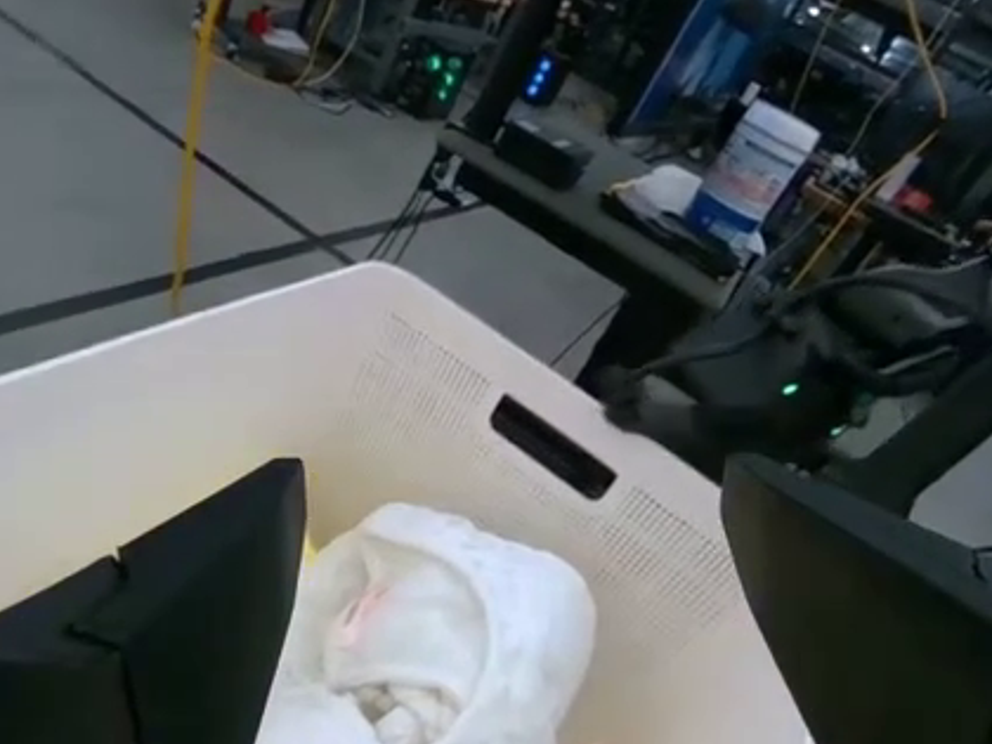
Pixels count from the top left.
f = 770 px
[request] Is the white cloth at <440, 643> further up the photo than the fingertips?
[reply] No
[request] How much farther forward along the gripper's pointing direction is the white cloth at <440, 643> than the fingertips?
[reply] Roughly 7.0 in
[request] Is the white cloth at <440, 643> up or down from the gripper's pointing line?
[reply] Down
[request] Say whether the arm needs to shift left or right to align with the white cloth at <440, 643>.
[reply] Left
